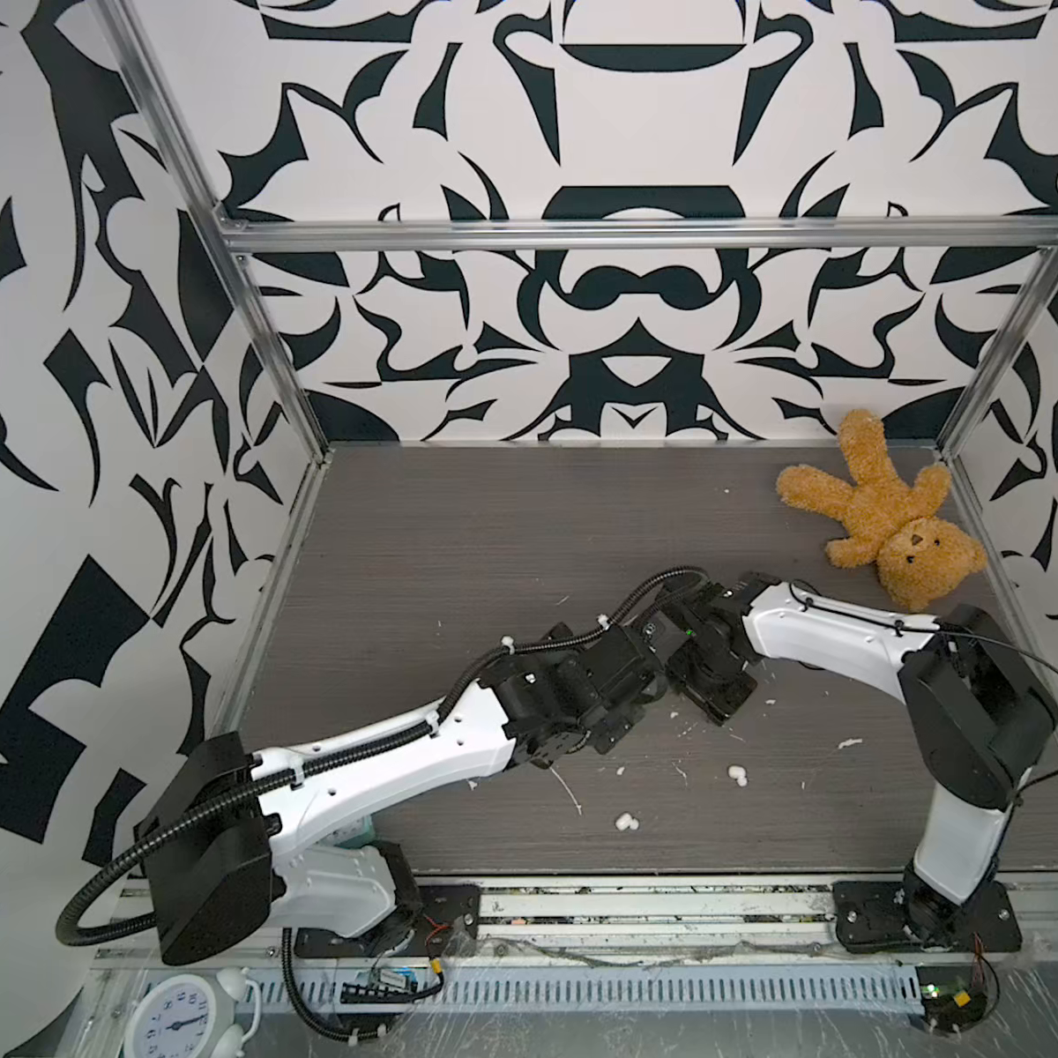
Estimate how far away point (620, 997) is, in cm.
71.4
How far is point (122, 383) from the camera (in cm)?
78.3
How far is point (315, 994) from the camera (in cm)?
71.3
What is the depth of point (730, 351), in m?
1.14
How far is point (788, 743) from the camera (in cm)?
88.9
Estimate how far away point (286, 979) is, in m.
0.71
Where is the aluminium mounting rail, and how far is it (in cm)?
(578, 916), 77.2 cm
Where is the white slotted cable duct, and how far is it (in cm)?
(808, 987), 72.3 cm
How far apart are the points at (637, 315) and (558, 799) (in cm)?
73.6
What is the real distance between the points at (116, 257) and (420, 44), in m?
0.43
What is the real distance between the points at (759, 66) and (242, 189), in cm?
70.0
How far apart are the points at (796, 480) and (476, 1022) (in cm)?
83.9
